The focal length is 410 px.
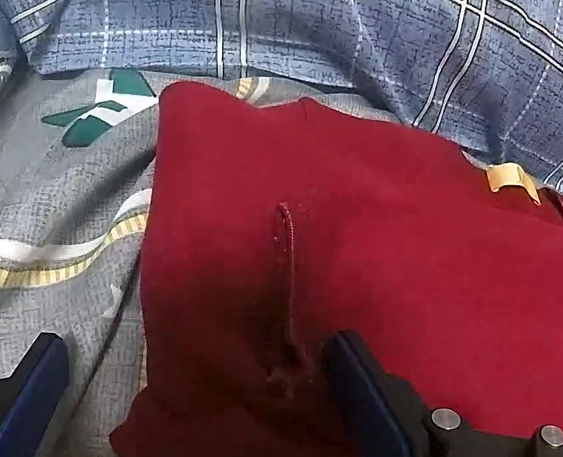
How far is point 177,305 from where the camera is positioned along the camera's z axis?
114 mm

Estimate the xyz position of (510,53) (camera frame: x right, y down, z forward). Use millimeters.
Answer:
(157, -111, 227)

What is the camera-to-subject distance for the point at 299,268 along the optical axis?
0.126 m

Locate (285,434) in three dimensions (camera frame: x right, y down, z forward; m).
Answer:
(0.003, 0.056, 0.104)

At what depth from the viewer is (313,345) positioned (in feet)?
0.386

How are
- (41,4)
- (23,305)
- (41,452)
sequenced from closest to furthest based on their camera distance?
1. (41,452)
2. (23,305)
3. (41,4)

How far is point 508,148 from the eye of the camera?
10.91 inches

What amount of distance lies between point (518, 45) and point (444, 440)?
253mm

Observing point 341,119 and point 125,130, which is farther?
point 341,119

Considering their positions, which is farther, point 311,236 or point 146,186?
point 146,186

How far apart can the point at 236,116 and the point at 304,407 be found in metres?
0.101

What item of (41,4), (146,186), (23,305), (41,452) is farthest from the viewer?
(41,4)

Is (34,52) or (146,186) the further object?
(34,52)

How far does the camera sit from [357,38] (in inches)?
8.80

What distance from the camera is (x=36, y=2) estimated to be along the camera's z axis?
190 millimetres

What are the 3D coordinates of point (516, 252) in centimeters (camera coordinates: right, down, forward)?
(11.0, 1.1, 17.0)

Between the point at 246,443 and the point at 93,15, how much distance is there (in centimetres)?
24.5

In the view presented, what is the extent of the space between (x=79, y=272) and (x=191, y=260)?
46mm

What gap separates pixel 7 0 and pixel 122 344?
0.694 ft

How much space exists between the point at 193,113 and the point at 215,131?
1.1 centimetres

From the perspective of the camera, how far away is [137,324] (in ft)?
0.423

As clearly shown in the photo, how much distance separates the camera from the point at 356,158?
0.624ft

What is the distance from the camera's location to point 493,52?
0.227m
